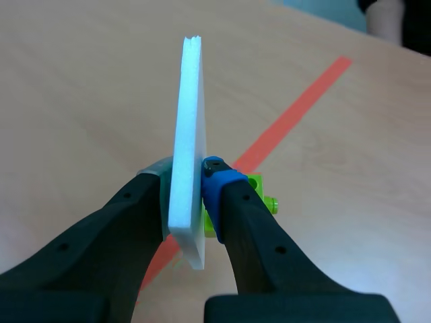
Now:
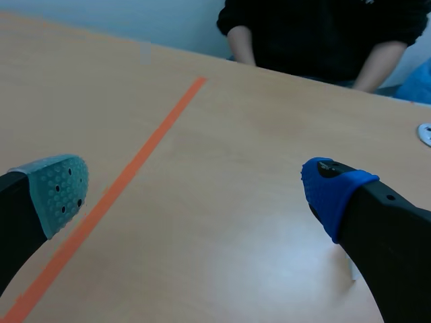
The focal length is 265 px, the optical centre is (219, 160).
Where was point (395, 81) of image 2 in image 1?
out of view
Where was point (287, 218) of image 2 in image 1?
out of view
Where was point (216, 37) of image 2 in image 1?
[339, 15]
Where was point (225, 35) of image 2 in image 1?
[363, 10]
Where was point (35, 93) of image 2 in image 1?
[121, 38]
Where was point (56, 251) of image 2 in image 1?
hidden
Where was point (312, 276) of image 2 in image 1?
out of view
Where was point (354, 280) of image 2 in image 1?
out of view
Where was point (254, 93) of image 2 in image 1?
out of view
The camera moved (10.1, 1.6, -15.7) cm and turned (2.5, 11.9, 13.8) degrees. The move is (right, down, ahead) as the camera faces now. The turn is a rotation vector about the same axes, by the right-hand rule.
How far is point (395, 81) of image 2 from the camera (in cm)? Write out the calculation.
Same point in image 1: out of view, so can't triangulate
Depth ~ 163.5 cm
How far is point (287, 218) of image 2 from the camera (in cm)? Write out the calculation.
Same point in image 1: out of view, so can't triangulate
Depth ~ 36.1 cm
